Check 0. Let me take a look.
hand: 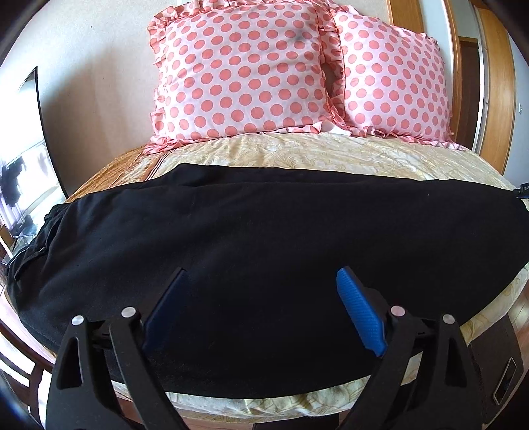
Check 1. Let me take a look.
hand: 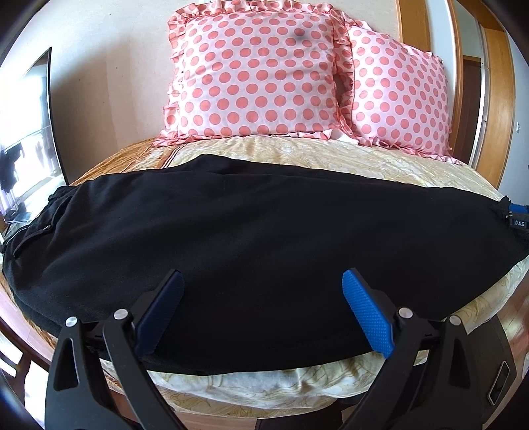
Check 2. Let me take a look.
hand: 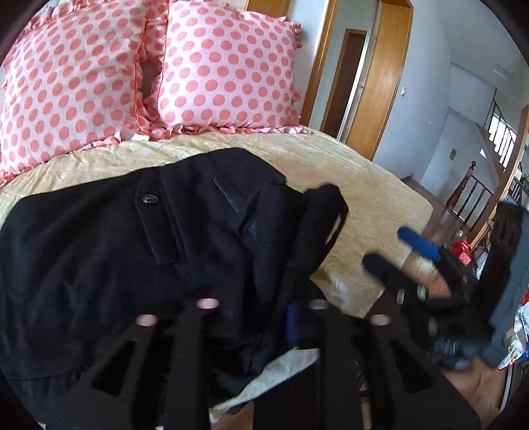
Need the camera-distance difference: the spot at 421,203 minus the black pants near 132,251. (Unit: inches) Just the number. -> 11
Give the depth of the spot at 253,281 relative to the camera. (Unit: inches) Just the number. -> 4
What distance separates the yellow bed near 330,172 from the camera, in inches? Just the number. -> 15
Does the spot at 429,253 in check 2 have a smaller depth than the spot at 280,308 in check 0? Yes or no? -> No.
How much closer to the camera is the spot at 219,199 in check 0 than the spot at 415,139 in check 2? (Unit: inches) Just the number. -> 67
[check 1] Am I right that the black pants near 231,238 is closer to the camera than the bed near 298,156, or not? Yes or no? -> Yes.
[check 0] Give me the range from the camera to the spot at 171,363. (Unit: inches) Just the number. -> 3
